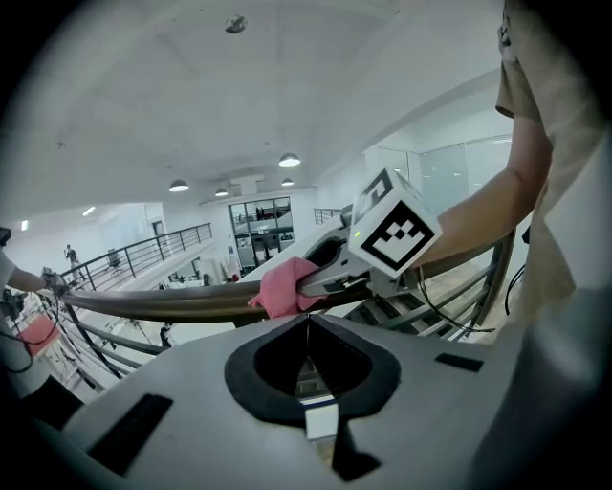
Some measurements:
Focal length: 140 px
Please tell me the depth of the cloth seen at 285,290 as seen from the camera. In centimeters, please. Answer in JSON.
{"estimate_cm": 19}
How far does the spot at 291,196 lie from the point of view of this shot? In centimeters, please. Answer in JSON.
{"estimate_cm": 781}
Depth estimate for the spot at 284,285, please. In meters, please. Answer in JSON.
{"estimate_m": 0.19}
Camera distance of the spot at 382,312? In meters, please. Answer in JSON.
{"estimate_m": 1.86}
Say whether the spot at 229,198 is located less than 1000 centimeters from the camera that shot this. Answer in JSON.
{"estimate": true}
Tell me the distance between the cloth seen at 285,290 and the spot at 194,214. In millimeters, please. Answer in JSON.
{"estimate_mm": 8552}
